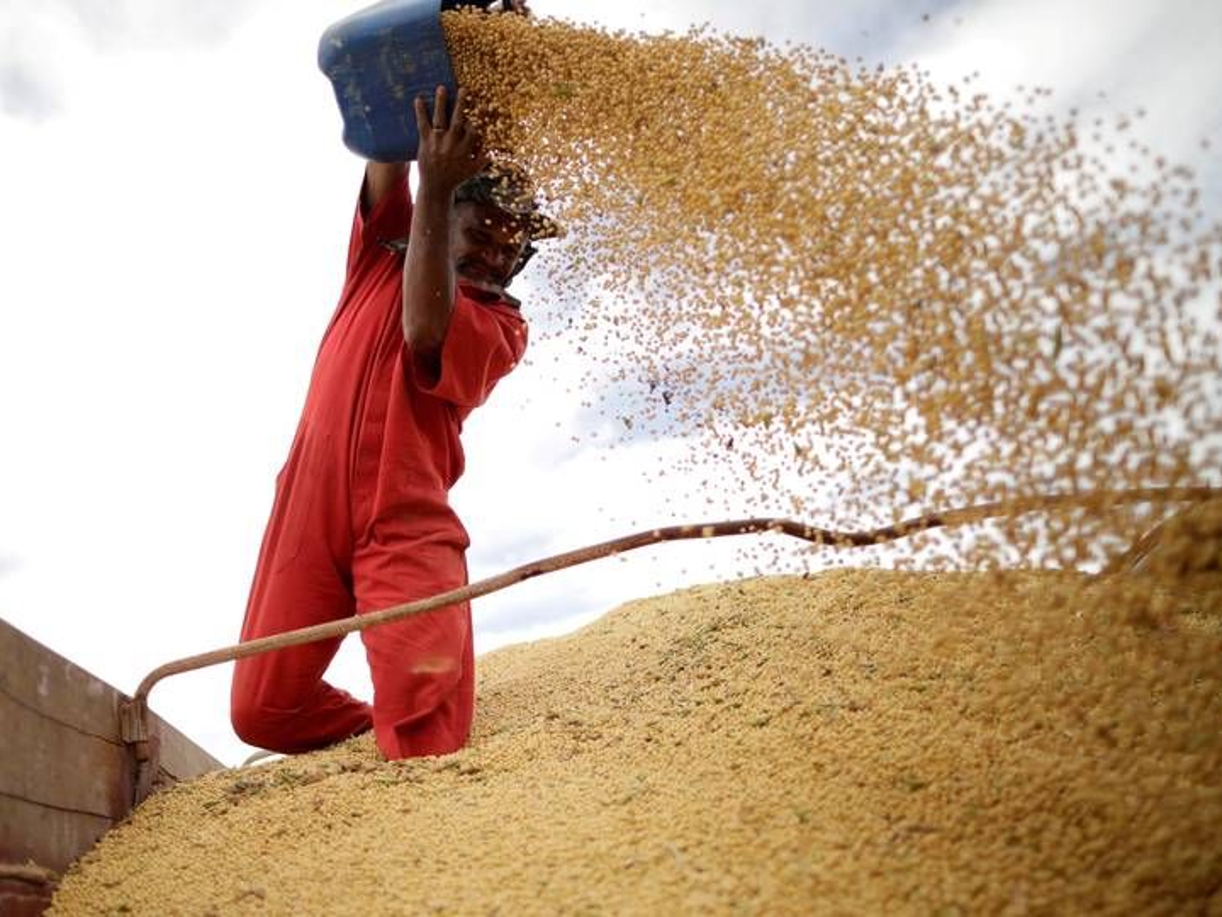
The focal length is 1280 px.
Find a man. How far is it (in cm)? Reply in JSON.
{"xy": [391, 455], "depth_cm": 271.9}
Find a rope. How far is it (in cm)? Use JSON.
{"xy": [661, 537], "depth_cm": 215.3}
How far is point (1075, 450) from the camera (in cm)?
173.4
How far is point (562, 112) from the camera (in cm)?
239.4
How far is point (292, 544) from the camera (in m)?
2.790
